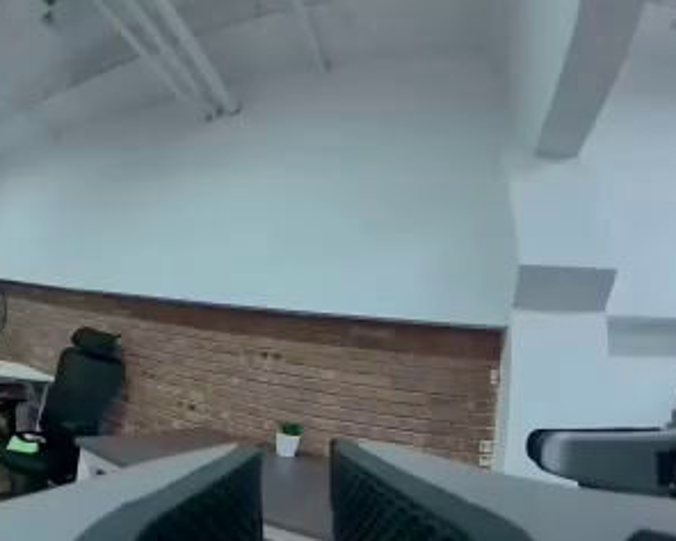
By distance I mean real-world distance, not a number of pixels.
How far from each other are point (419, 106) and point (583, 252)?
3.936 feet

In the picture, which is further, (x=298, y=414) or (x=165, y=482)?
(x=298, y=414)

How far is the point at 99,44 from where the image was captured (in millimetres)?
1989

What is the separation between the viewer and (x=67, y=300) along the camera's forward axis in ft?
7.387

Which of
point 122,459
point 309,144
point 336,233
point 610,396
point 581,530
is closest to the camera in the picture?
point 581,530

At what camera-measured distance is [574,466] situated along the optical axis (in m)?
0.151

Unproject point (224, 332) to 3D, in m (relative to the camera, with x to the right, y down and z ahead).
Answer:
(-0.632, 0.347, 1.844)

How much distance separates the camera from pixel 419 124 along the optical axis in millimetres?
1838

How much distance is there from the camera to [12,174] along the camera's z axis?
3029 mm

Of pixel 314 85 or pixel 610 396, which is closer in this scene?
pixel 610 396

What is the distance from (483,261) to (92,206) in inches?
108.62

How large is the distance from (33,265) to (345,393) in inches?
111.83

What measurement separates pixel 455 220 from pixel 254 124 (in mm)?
1425

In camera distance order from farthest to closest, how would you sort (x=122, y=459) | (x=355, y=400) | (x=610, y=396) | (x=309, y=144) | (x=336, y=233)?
1. (x=309, y=144)
2. (x=336, y=233)
3. (x=355, y=400)
4. (x=610, y=396)
5. (x=122, y=459)

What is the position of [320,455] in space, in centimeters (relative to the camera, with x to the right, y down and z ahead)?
(-6.9, 87.8, 150.7)

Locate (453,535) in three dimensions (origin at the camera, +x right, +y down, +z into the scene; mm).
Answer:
(26, 57, 62)

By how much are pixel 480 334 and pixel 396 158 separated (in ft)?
3.240

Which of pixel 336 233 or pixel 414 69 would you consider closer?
pixel 336 233

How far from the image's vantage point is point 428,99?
188.6 centimetres

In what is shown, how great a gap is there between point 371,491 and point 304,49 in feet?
8.240

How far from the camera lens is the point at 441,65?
195.7 centimetres

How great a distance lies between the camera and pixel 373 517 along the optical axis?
87mm

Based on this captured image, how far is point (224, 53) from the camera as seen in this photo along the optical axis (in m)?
2.110
